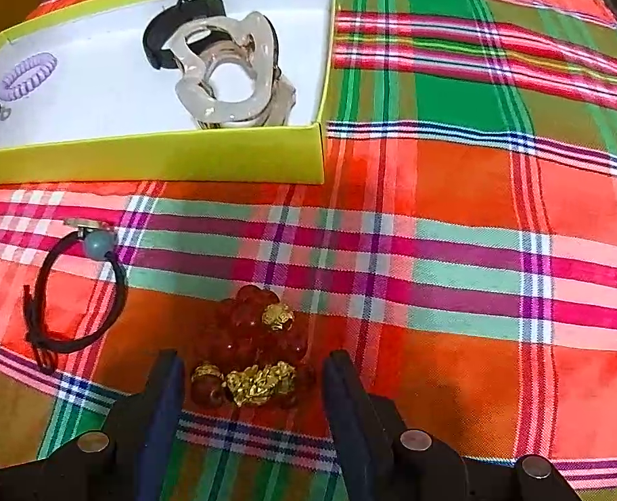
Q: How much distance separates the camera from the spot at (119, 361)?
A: Estimated at 0.139 metres.
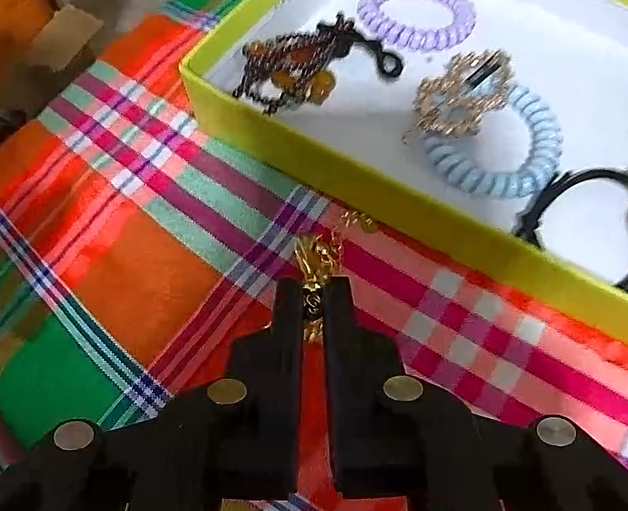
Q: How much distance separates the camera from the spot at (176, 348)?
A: Estimated at 0.154 metres.
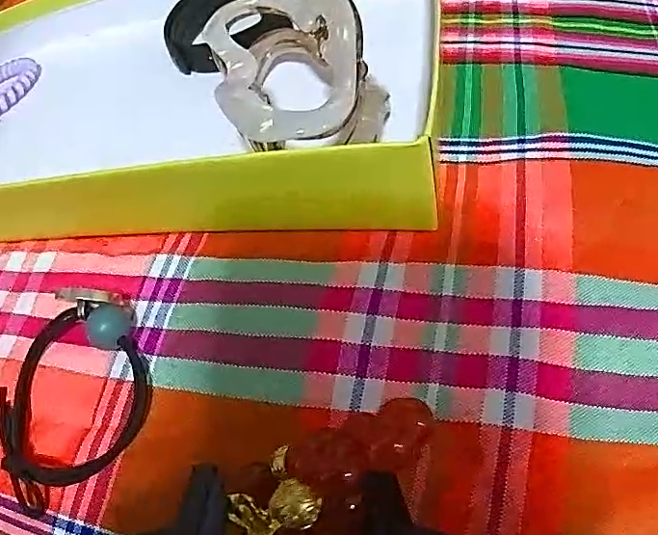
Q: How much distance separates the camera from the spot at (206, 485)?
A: Estimated at 0.104 metres.
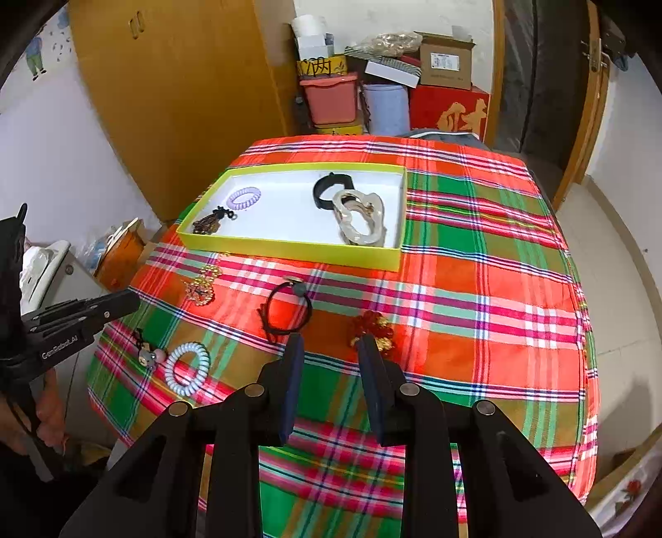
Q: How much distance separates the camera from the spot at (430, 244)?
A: Estimated at 0.259 metres.
